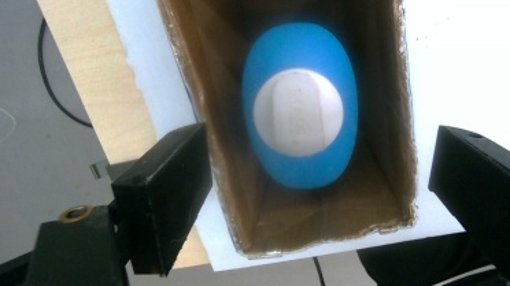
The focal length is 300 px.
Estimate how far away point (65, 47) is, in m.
0.32
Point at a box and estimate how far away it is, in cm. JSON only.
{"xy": [222, 4], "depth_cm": 21.0}
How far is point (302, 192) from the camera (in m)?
0.20
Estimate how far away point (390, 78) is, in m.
0.14
